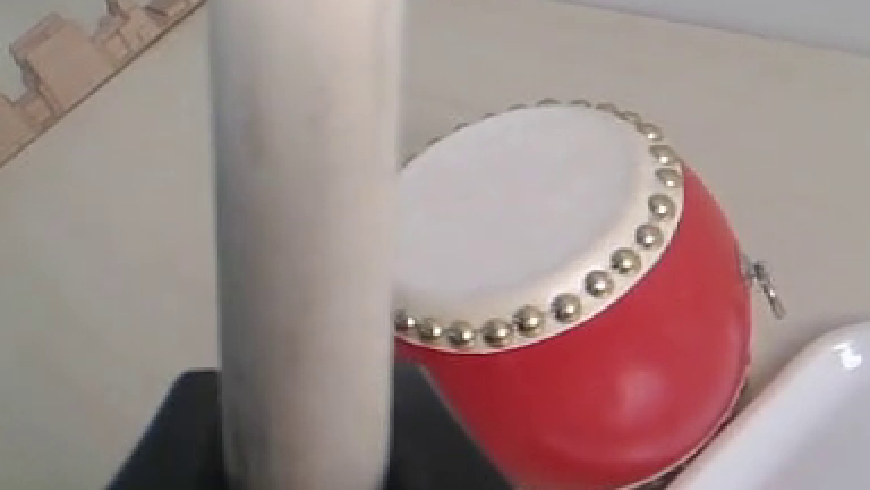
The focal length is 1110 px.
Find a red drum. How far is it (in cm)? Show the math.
Pixel: (574, 289)
Edge pixels: (444, 139), (698, 447)
Size in pixels = √((698 − 444)² + (447 − 139)²) = 399 px
Physical size ≈ 14.0 cm
Depth = focal length × physical size / size in pixels = 1110 × 14.0 / 399 = 38.9 cm
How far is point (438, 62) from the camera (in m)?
0.689
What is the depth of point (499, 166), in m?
0.410
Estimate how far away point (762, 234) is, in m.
0.470
